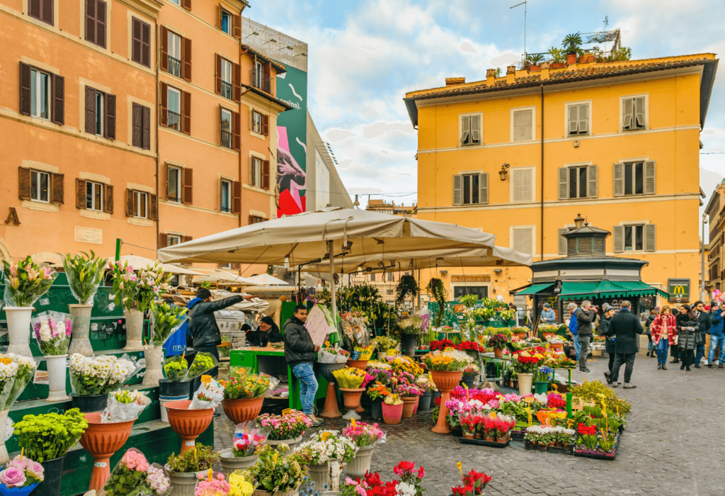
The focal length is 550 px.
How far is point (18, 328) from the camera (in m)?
3.76
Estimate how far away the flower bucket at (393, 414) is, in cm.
746.5
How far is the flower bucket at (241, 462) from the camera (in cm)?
411.7
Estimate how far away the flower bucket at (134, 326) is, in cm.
495.3
